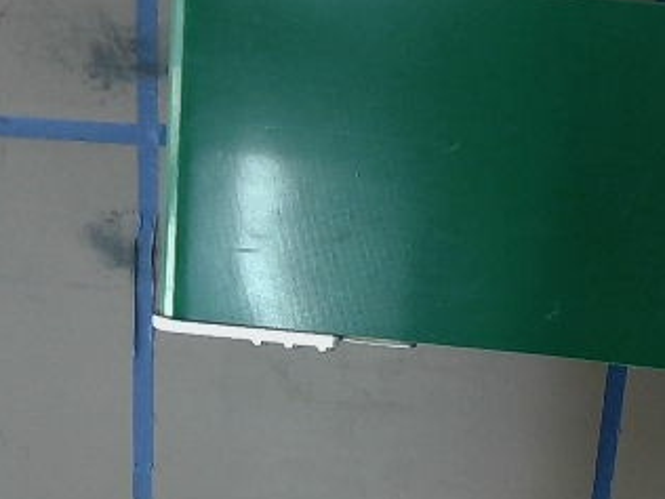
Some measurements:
**Would point (381,175) be more than 300 millimeters from the camera in this shot?**
Yes.

**Would point (457,411) be more than 300 millimeters from the camera in this shot?**
Yes.

**Would point (642,428) be more than 310 millimeters from the camera in this shot?**
Yes.

**Would point (76,255) be more than 1000 millimeters from the camera in this shot?**
No.

